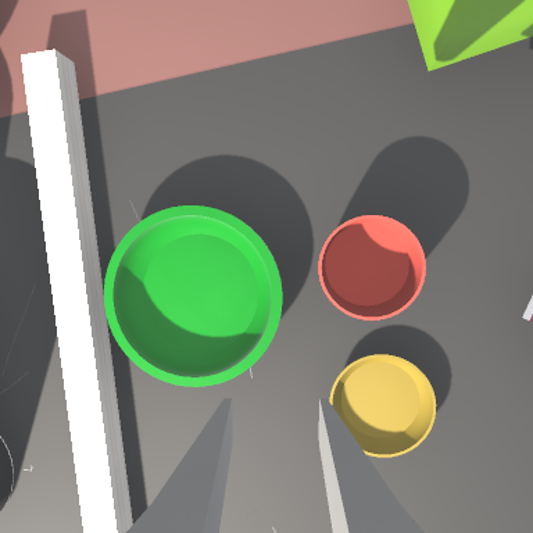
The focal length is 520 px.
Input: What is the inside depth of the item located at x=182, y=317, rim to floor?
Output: ~0.017 metres
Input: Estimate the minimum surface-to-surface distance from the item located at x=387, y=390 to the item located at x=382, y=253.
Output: ~0.021 metres
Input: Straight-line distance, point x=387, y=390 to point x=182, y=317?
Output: ~0.109 metres
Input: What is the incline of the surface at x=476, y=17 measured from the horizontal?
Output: ~90 degrees
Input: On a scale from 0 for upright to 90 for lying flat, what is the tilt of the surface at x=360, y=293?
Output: ~90 degrees
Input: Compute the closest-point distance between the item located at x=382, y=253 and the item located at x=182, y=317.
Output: ~0.018 metres
